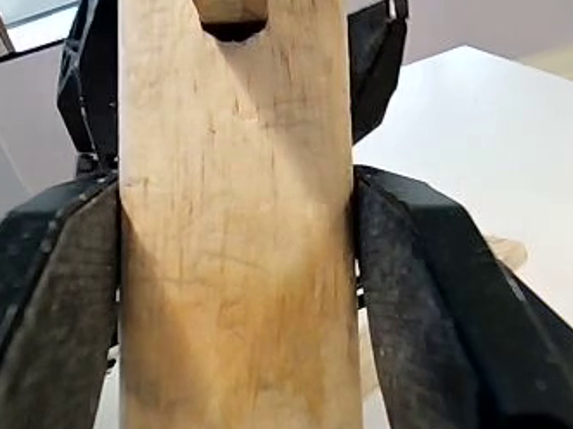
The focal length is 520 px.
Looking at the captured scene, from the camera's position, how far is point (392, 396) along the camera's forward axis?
7.8 centimetres

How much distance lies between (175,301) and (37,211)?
2.8 centimetres

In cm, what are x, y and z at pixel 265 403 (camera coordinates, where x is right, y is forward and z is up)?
(-0.4, 9.0, -3.1)

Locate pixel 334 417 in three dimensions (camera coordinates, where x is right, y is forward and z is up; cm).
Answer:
(0.8, 9.2, -3.3)

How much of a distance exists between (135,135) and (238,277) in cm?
3.0

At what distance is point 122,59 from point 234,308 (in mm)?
48

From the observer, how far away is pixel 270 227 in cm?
8.8

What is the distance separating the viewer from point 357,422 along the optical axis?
94 millimetres

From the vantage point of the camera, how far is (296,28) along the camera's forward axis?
0.295 ft

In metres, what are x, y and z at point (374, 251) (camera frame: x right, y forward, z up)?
(0.014, 0.085, -0.006)

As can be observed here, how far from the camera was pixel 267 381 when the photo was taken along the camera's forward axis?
89 mm

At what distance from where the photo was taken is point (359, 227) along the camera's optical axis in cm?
9.3

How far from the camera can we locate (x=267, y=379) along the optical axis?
89 millimetres

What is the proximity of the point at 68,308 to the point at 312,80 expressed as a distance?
0.054m

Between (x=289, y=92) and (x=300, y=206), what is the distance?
0.77 inches

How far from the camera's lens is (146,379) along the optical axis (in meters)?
0.087

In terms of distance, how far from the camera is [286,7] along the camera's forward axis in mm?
90
